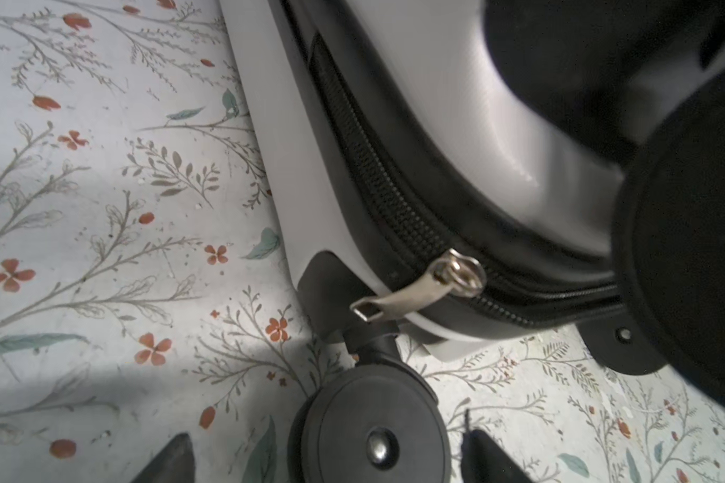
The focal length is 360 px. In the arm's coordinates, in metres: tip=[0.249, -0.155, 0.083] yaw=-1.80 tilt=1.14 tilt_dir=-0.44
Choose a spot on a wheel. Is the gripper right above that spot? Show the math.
Wheel: at (369, 466)
Going straight down, the gripper lands at: (251, 480)
Error right in the image ≈ 0.031 m
Error up in the image ≈ 0.001 m
Image right, in the arm's axes = (cos(yaw), sin(yaw)) = (cos(-1.80), sin(-1.80)) = (-0.227, -0.974)
Image up, in the arm's axes = (-sin(yaw), cos(yaw)) = (0.974, -0.227)
Move = error right × image right + error up × image up = 0.031 × (-0.227, -0.974) + 0.001 × (0.974, -0.227) = (-0.006, -0.030) m
New position = tip + move = (0.249, -0.155) + (-0.006, -0.030) = (0.243, -0.185) m
Length of the move = √((-0.006)² + (-0.030)²) = 0.031 m
Lined up (within 0.02 m)? 0.031 ≥ 0.02, so no
